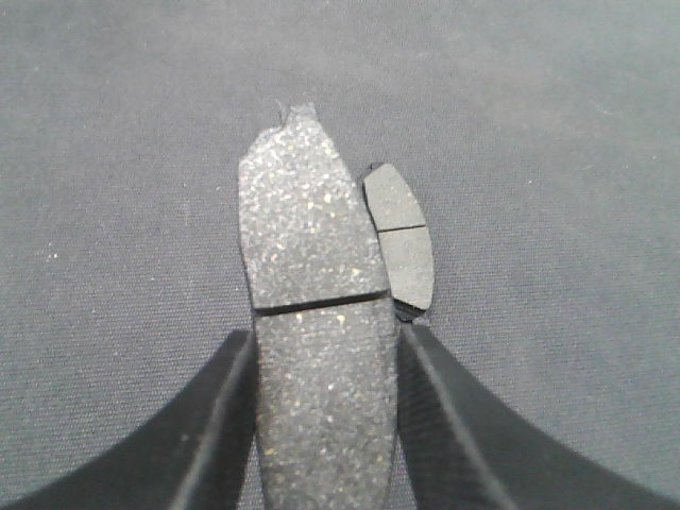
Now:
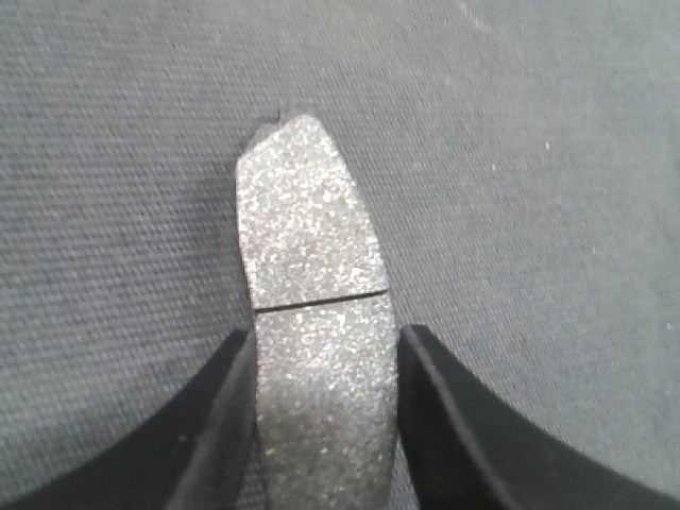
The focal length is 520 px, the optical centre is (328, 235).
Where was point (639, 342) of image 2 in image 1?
out of view
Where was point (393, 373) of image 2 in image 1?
moved
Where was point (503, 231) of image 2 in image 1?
[646, 193]
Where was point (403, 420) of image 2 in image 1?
on the gripper
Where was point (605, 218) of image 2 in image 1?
out of view
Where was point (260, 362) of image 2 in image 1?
moved
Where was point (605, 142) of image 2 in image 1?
out of view
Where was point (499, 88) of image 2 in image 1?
[631, 134]
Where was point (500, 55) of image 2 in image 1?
[628, 121]
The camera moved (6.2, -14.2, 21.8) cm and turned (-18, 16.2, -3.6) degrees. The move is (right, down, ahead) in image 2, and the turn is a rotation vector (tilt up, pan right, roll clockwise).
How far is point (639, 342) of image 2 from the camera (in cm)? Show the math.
In image 1: out of view, so can't triangulate
Estimated depth ≈ 20.1 cm
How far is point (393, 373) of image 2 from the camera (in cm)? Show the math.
In image 1: it moved, so can't triangulate
Estimated depth ≈ 11.8 cm
